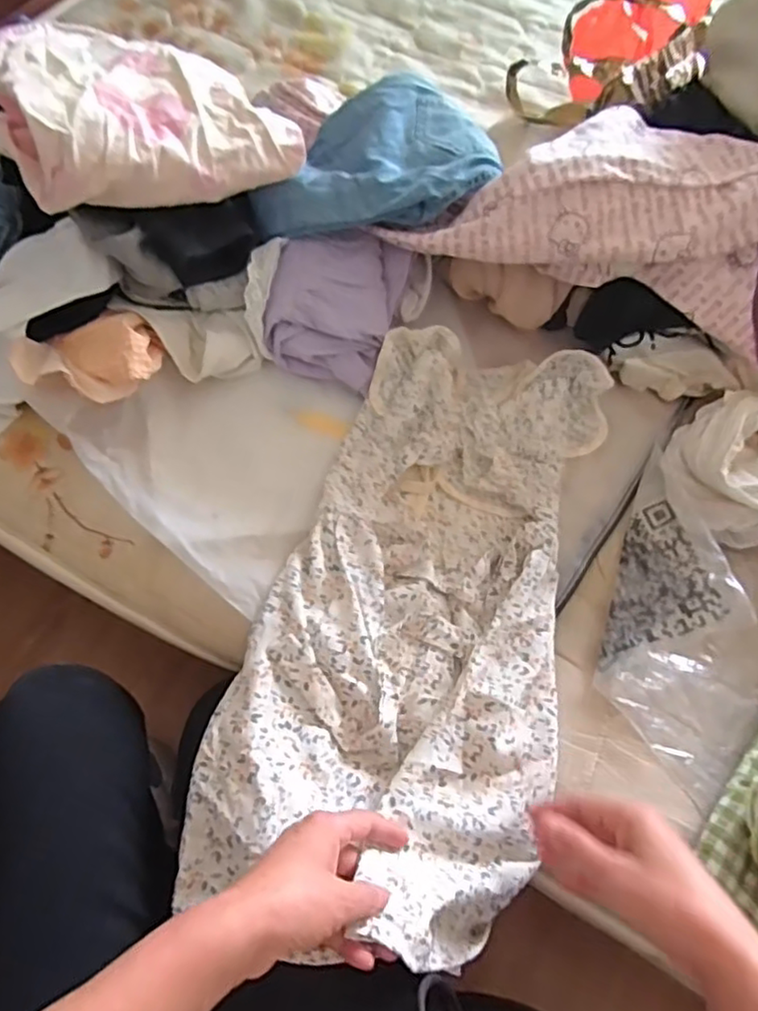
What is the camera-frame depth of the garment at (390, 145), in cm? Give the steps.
Edges: (265, 238), (450, 97)
True span across the line of sight ≈ 24.0 cm
Span in pixels = √((450 − 265)² + (238 − 97)²) = 233 px
Focal length ≈ 640 px
Depth = focal length × true span ÷ span in pixels = 640 × 24.0 ÷ 233 = 65.9 cm
